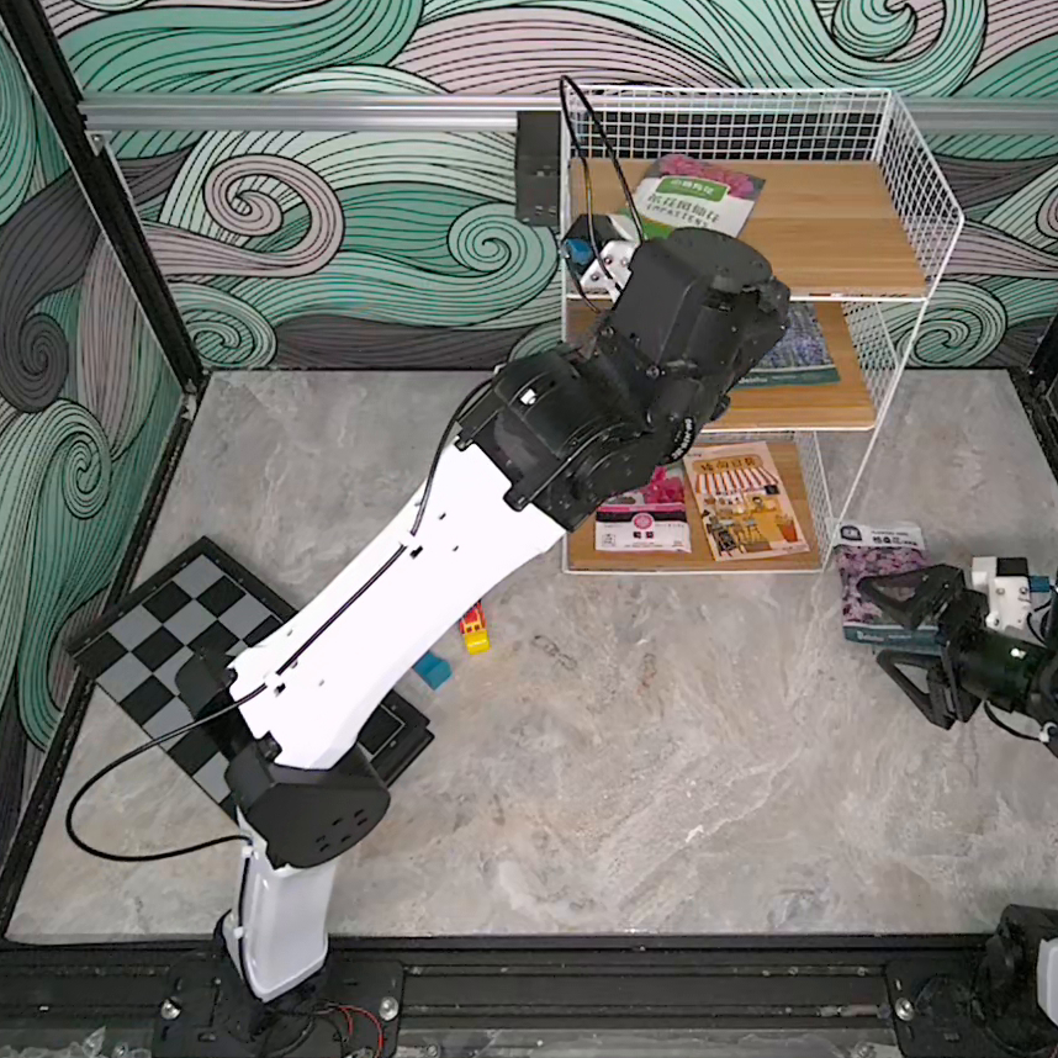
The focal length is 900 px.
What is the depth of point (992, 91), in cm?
97.2
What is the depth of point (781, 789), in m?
0.874
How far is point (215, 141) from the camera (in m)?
1.021
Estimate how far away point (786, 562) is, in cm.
102.5
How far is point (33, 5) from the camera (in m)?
0.884
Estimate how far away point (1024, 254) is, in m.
1.142
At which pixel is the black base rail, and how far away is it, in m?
(406, 1003), 0.756 m
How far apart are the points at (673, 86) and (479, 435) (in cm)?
66.2
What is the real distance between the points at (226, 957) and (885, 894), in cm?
55.9
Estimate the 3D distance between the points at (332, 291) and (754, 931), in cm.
87.7
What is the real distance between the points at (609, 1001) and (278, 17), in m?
0.985
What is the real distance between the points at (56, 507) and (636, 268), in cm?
80.4
